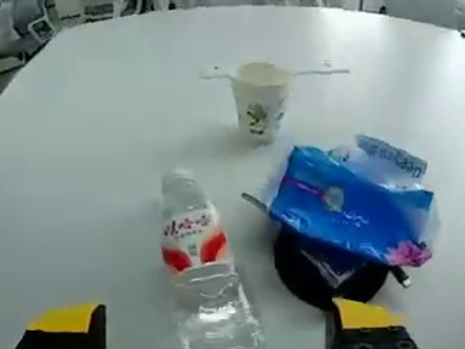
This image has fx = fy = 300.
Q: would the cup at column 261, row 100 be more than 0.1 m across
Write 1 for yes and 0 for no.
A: 0
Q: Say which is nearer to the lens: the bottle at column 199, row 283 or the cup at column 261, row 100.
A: bottle
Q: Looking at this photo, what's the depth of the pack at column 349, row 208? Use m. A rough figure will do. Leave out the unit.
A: 0.22
